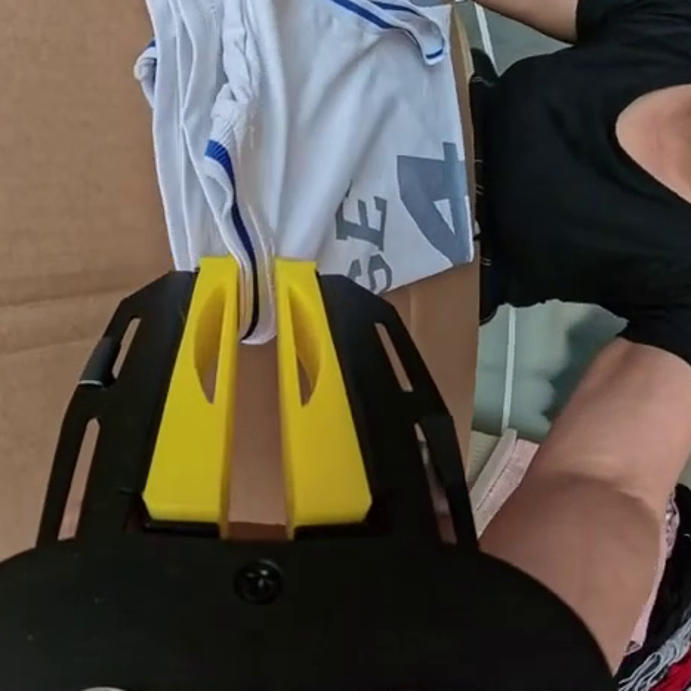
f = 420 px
Estimate depth: pixel (104, 190). Measure in m. -> 0.184
I want to know how far pixel (59, 204) is from the camera. Measure in m. -> 0.165
which is nearer, pixel (281, 88) or pixel (52, 11) -> pixel (52, 11)
Pixel (497, 426) is how far from pixel (545, 342) (m)? -> 0.452
How far off is pixel (497, 426) from whoever took this picture (m)? -> 1.997
Of pixel (545, 342) and pixel (332, 463), which lies nearer to the camera? -> pixel (332, 463)
Can you estimate how far pixel (332, 463) is from pixel (281, 88) (m)? -> 0.257
